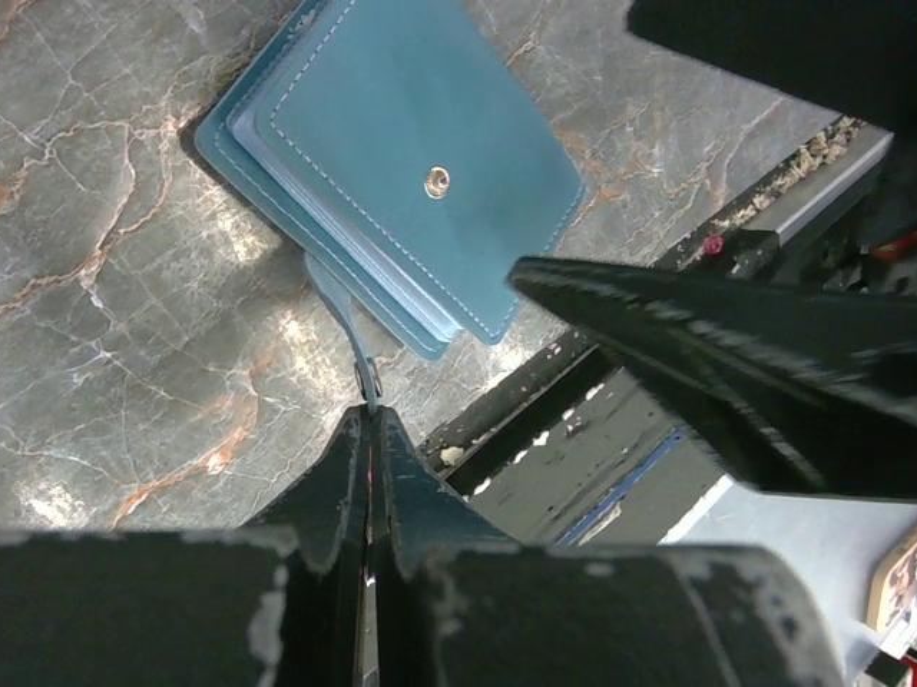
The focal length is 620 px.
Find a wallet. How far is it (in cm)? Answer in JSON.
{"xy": [376, 135], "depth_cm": 15.8}
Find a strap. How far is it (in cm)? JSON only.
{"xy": [337, 299], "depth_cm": 19.0}
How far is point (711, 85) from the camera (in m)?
0.256
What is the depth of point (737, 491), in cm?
35.4
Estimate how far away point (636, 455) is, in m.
0.296
